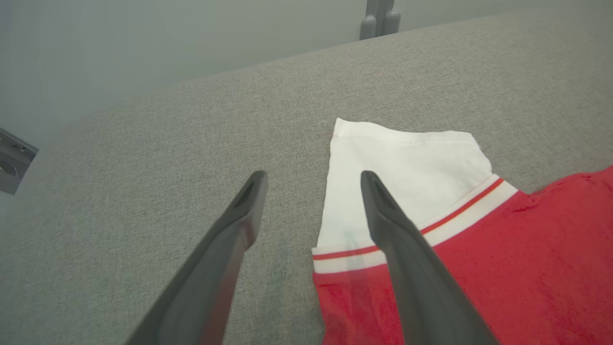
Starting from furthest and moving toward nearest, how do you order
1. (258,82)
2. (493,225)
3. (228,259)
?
(258,82) → (493,225) → (228,259)

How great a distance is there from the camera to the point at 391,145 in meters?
0.203

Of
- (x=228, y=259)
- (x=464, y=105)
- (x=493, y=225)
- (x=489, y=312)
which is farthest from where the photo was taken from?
(x=464, y=105)

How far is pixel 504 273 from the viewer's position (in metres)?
0.153

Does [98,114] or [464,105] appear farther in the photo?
[98,114]

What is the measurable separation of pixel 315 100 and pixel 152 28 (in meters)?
0.444

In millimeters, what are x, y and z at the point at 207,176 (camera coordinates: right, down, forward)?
(-91, 10, 214)

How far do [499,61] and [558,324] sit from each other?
26.2cm

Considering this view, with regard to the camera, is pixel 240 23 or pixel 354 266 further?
pixel 240 23

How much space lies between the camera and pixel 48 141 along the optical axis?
0.944 feet

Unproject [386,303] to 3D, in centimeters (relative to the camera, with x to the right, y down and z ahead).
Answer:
(5.2, 8.9, 14.9)

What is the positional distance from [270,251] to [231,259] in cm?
11.4

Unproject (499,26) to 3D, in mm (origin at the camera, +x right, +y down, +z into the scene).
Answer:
(267, -192, 307)

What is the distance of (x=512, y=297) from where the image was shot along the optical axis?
14.6cm

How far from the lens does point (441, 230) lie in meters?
0.167

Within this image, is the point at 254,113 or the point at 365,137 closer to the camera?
the point at 365,137

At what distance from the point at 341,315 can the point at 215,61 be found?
0.591 metres

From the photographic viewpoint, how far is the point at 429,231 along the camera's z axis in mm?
167

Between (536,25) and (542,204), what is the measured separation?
29.5cm

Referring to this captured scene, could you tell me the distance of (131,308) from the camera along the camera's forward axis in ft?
0.549

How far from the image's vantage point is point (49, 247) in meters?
0.199

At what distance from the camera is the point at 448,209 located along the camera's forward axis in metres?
0.172

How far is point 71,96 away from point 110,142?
461mm
